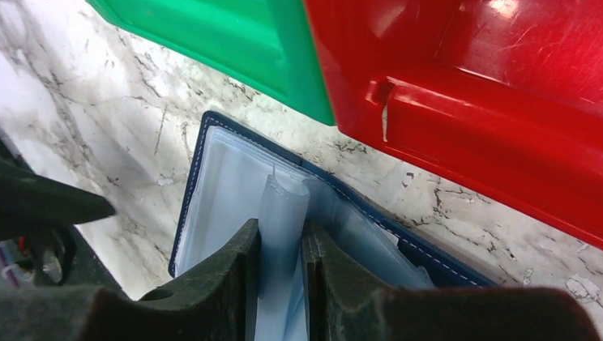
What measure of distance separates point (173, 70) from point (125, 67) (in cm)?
4.3

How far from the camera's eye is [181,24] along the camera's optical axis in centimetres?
11.7

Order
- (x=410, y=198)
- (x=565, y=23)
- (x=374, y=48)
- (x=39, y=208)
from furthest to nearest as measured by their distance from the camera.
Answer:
(x=39, y=208), (x=410, y=198), (x=565, y=23), (x=374, y=48)

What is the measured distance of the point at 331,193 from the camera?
0.14m

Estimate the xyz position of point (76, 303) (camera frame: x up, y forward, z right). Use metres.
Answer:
(-0.013, 0.032, -0.021)

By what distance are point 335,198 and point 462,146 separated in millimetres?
70

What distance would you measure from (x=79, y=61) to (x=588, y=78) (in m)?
0.26

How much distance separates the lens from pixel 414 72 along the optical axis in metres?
0.08

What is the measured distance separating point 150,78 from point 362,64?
15.6 cm

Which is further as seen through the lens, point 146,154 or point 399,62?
point 146,154

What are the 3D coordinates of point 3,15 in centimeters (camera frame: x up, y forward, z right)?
(12.2, 27.6, -23.4)

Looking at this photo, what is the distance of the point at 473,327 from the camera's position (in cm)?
3.1

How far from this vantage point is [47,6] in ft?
0.78

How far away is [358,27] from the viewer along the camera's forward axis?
0.226ft

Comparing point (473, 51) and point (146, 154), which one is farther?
point (146, 154)

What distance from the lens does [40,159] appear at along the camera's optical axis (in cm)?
29.2

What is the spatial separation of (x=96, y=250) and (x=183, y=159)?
14.0cm

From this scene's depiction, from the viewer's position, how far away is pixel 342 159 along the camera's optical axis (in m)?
0.14

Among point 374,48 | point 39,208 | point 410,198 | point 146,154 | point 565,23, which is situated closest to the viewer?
point 374,48

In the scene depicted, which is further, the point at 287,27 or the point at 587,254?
the point at 587,254

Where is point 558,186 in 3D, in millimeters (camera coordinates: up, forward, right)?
(-3, 70, 52)

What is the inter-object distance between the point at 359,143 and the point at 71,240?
0.894 feet

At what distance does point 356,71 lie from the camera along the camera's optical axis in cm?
7.5
